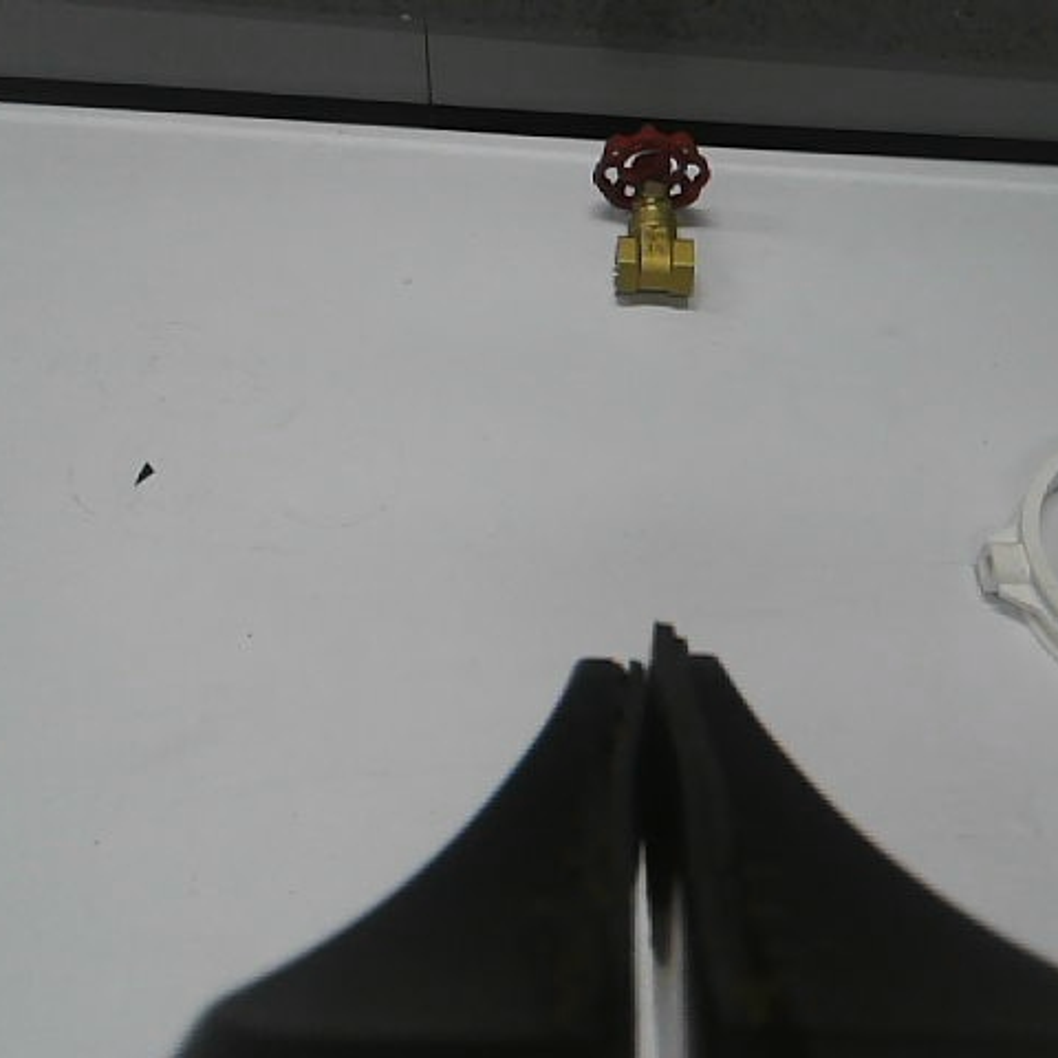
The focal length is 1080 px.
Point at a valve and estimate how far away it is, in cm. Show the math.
Pixel: (649, 170)
Endpoints: (646, 293), (653, 130)
Size in pixels = √((653 − 646)² + (293 − 130)²) = 163 px
True size ≈ 7.4 cm
Depth = focal length × true size ÷ size in pixels = 1080 × 7.4 ÷ 163 = 49.0 cm
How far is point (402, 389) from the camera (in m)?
0.430
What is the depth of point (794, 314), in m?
0.480
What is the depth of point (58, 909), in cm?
29.6
